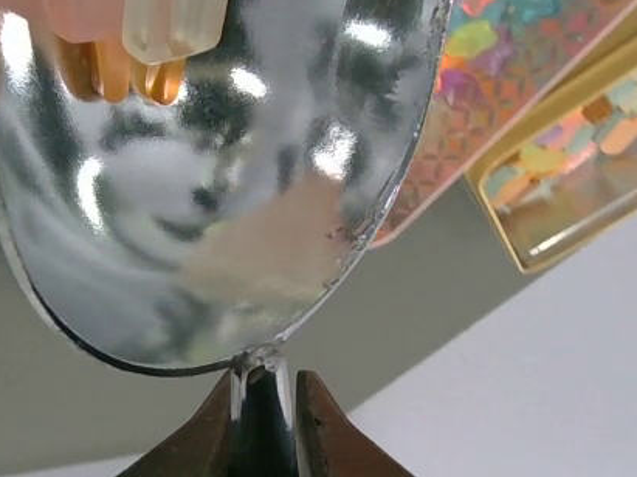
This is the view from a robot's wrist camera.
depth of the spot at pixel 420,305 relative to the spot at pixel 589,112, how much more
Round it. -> Estimated 19 cm.
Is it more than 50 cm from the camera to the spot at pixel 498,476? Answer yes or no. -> Yes.
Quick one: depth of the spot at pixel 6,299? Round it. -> About 30 cm from the camera.
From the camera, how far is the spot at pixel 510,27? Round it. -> Roughly 27 cm from the viewpoint.
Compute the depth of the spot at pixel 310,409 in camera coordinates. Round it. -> Somewhere near 11 cm.
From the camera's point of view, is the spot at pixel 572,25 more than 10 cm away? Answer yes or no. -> Yes.
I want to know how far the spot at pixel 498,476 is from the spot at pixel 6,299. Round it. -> That's roughly 55 cm.
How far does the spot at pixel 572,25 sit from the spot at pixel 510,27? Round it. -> They're about 3 cm apart.
